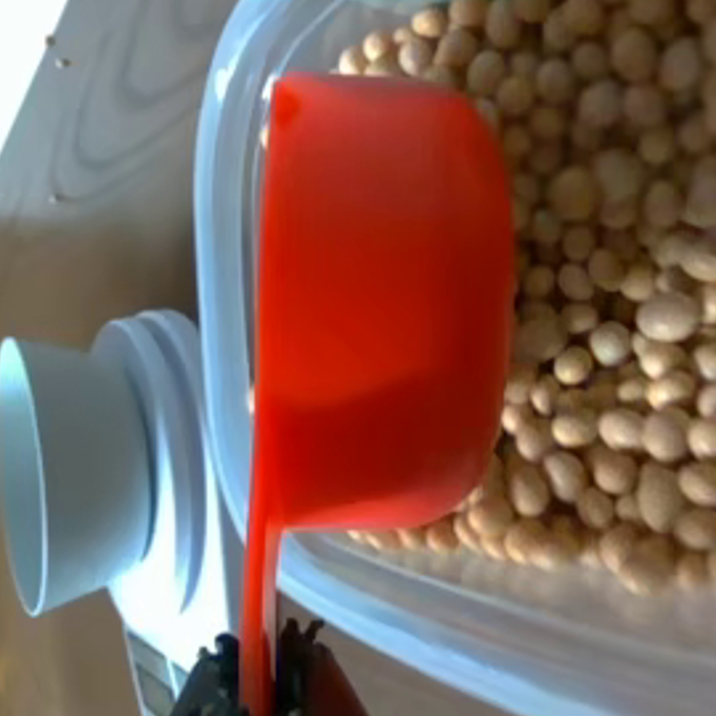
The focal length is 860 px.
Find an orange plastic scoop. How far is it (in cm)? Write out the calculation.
Pixel: (388, 221)
Endpoints: (254, 402), (501, 415)
Size in pixels = √((501 - 254)² + (415 - 402)²) = 247 px
Real size ≈ 2.9 cm
Depth = focal length · real size / size in pixels = 860 · 2.9 / 247 = 10.1 cm
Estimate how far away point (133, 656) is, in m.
0.46
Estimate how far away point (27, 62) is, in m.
0.68
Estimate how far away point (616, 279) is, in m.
0.11
